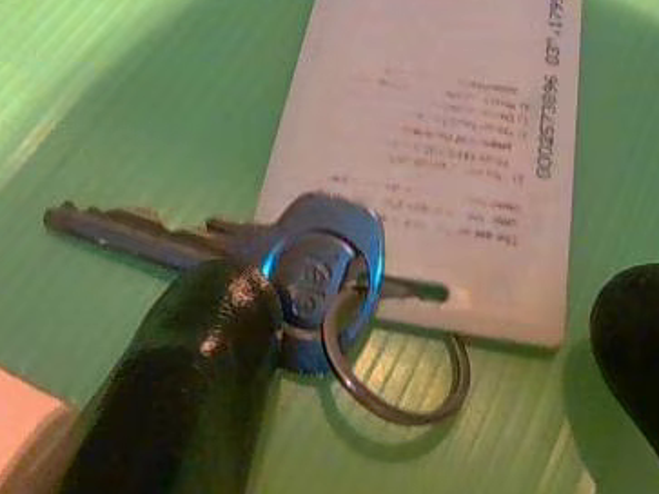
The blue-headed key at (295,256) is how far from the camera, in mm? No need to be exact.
Roughly 106mm from the viewpoint.
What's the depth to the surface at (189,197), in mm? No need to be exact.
That's 119mm.
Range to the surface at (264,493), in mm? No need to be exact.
Estimated at 99mm.
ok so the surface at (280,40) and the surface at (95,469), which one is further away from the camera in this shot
My answer is the surface at (280,40).
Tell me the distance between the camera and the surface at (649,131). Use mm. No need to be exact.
Approximately 124mm.
